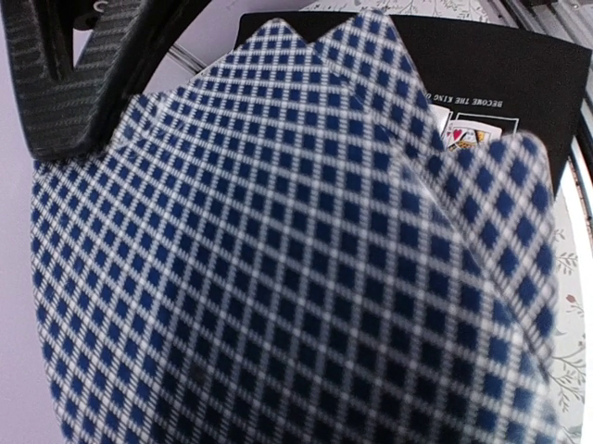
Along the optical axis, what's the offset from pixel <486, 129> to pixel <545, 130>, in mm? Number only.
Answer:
-42
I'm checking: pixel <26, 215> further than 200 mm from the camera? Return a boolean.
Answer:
True
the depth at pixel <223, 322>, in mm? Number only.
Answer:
50
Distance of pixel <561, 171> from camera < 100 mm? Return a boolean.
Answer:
False
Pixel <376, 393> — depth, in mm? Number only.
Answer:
42
